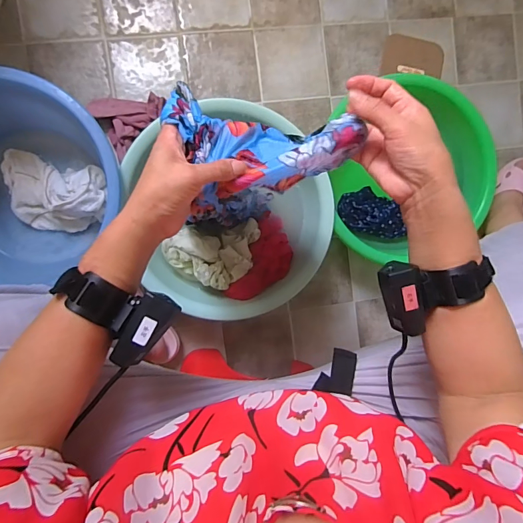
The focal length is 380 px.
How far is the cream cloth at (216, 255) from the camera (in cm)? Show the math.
Endpoints: (163, 255), (252, 255)
Actual size: about 17.1 cm
Size in pixels = 252 - 163 = 89 px
Depth = focal length * actual size / size in pixels = 380 * 17.1 / 89 = 73.0 cm
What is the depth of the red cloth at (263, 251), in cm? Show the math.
Endpoints: (277, 216), (237, 300)
Actual size: about 18.1 cm
Size in pixels = sqrt((277 - 237)^2 + (300 - 216)^2) = 93 px
Depth = focal length * actual size / size in pixels = 380 * 18.1 / 93 = 74.0 cm
